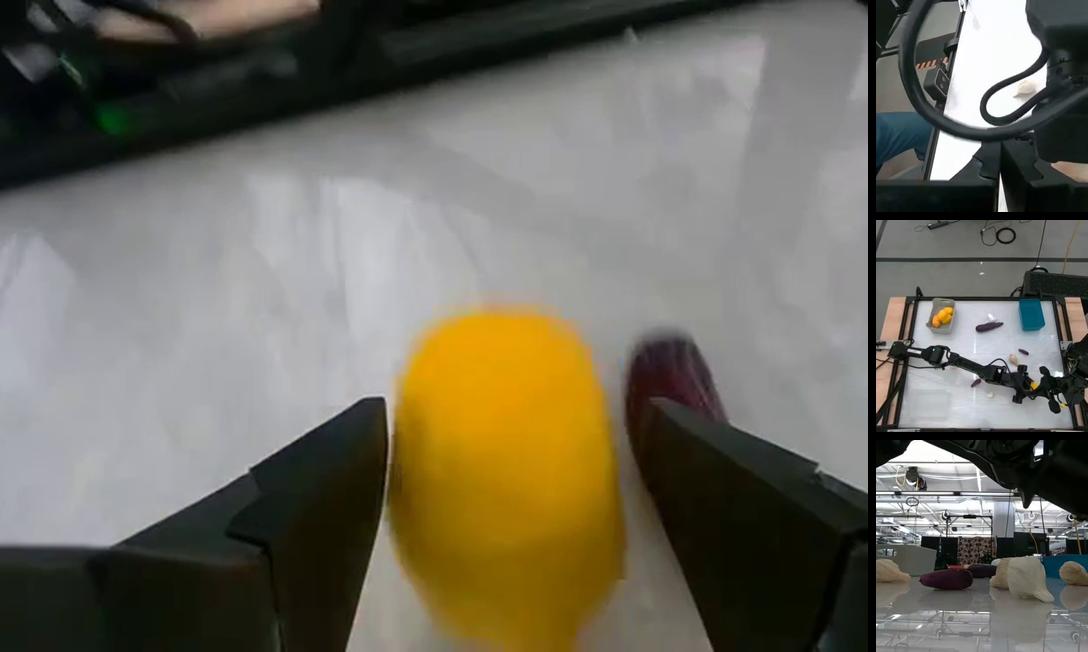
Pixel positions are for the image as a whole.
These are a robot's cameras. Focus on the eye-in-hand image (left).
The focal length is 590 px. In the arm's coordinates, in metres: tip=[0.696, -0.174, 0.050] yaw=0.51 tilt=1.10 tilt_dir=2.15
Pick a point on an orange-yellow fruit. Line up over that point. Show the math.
Orange-yellow fruit: at (507, 475)
Spot straight below the gripper: (520, 434)
Offset right in the image: about -0.002 m
Offset up in the image: about -0.014 m
Image right, in the arm's axes = (cos(yaw), sin(yaw)) = (cos(0.51), sin(0.51)) = (0.873, 0.488)
Image up, in the arm's axes = (-sin(yaw), cos(yaw)) = (-0.488, 0.873)
Move = offset right * image right + offset up * image up = -0.002 * (0.873, 0.488) + (-0.014) * (-0.488, 0.873) = (0.005, -0.013) m
Target = tip + move = (0.696, -0.174) + (0.005, -0.013) = (0.701, -0.187) m
Length of the move = sqrt(0.005^2 + (-0.013)^2) = 0.014 m
Already lined up (within 0.02 m)? 0.014 < 0.02, so yes
